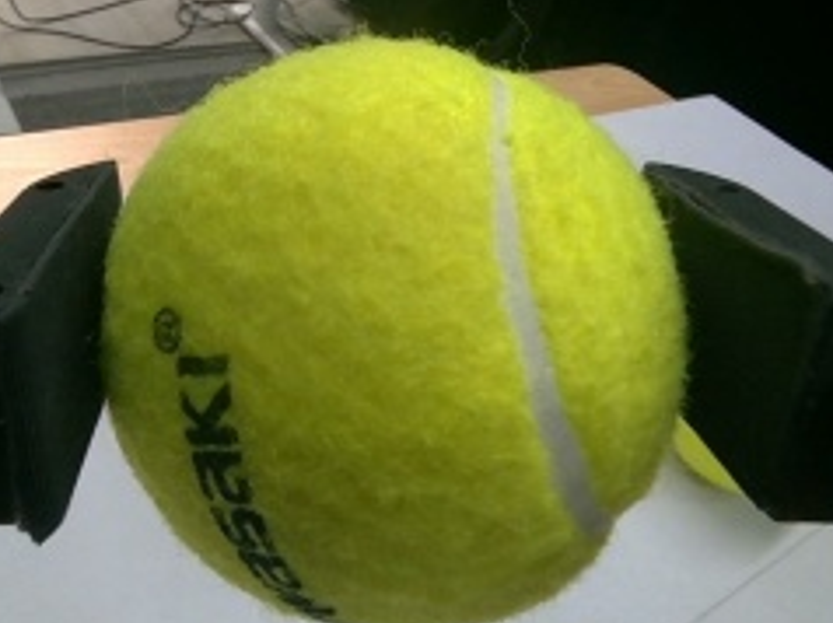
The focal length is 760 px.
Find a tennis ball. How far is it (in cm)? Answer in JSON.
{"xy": [393, 323], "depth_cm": 6.0}
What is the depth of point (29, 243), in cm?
8.2
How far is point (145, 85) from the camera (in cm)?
190.4
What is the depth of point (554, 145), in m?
0.068
